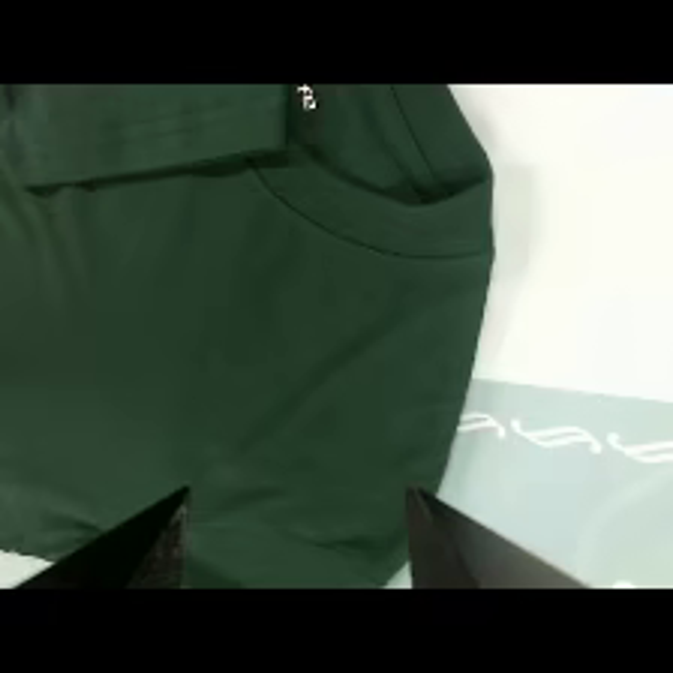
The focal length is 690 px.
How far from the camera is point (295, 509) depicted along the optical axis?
1.115ft

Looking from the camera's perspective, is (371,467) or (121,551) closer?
(121,551)

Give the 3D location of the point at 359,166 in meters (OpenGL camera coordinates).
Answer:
(0.026, 0.080, -0.266)

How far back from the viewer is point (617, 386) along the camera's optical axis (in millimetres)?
242

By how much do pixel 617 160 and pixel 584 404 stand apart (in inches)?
3.32

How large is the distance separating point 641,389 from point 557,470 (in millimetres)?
45

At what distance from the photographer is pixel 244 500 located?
35.7 centimetres

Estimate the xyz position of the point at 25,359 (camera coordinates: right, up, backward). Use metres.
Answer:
(-0.158, 0.009, -0.410)

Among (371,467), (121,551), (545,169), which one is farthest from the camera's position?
(371,467)

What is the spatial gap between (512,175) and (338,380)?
0.111 metres

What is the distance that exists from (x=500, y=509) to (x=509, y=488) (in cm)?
1.1

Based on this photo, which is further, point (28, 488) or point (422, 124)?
point (28, 488)

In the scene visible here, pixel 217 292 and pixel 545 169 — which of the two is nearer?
pixel 545 169

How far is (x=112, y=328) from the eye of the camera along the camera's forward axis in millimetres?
368

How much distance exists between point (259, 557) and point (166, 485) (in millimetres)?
67

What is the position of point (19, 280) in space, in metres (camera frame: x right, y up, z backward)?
(-0.154, 0.053, -0.390)

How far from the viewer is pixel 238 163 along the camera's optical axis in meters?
0.292

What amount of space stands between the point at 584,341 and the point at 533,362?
0.064 feet

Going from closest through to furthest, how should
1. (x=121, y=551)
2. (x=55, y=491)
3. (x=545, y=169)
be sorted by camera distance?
(x=121, y=551) < (x=545, y=169) < (x=55, y=491)

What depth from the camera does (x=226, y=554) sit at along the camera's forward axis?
0.380 meters

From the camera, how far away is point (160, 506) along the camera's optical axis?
176mm

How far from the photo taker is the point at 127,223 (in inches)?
13.25

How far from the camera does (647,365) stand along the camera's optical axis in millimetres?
235
